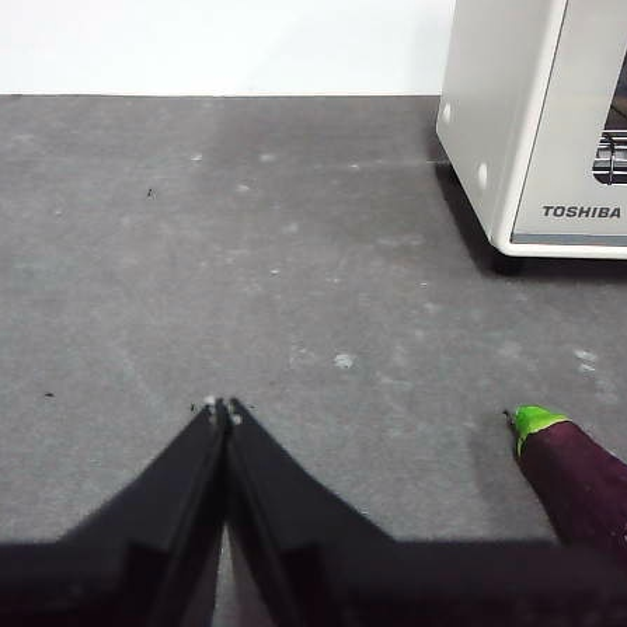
**Check whether the eggplant sits less than 40 cm away from the jaw tips.**
yep

**Check whether the cream-white Toshiba oven sits less than 50 cm away from the jaw tips.**
yep

